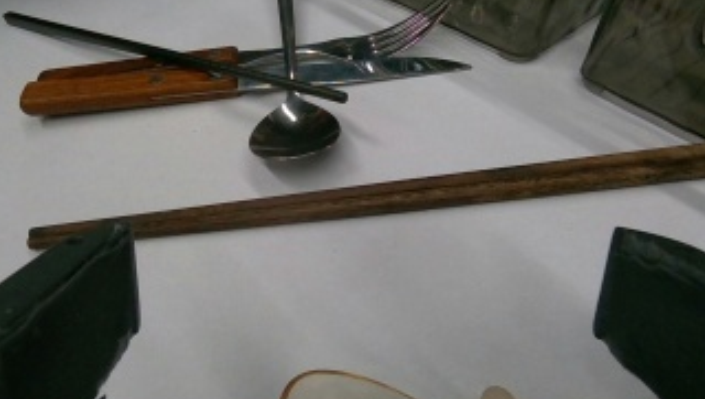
The range from the camera to pixel [269, 51] is 23.2 centimeters.
From where the picture was taken, pixel [25, 151] is about 20.1 centimeters away.
The photo places pixel [615, 82] at a depth of 20.1 centimeters.
The camera sees pixel [146, 124] at a depth of 20.8 centimeters.
Between pixel [617, 338] and pixel [199, 89], the one closer to the camera is pixel [617, 338].
The distance from the camera to pixel [657, 318] comes out to 7.7 centimeters.
